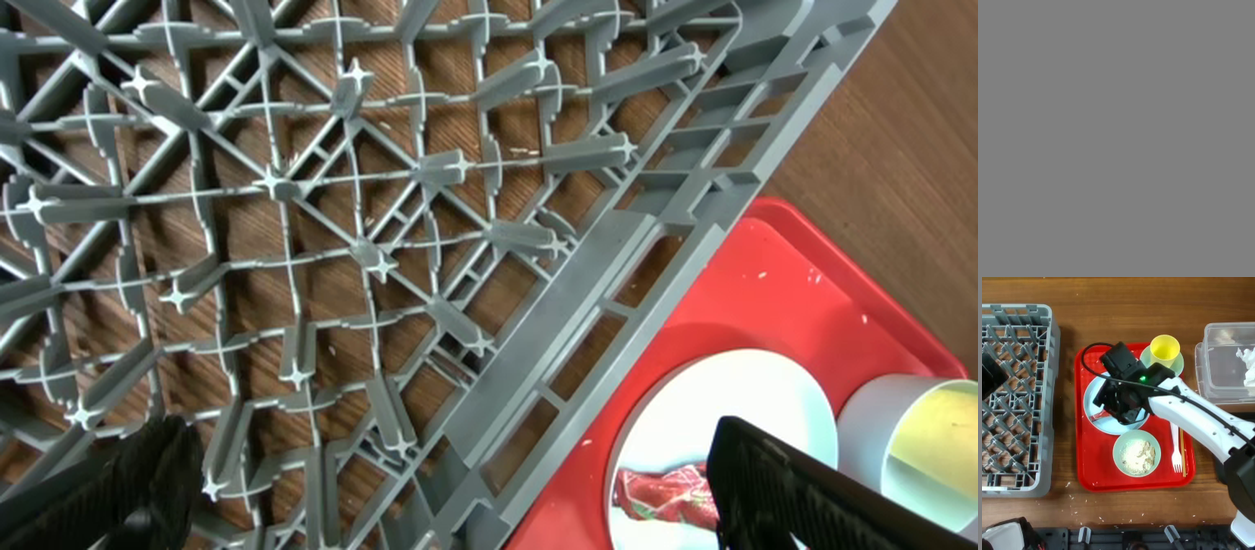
Tell me which way, left or right, the TCP should go for the unloaded grey lattice rack @ (343, 206). Tell me briefly.
Horizontally, the unloaded grey lattice rack @ (343, 206) is offset from the gripper to the left.

If the end effector travels 10 centimeters straight along where it's pointed, does it stop short of the unloaded grey lattice rack @ (343, 206)? Return a boolean.
true

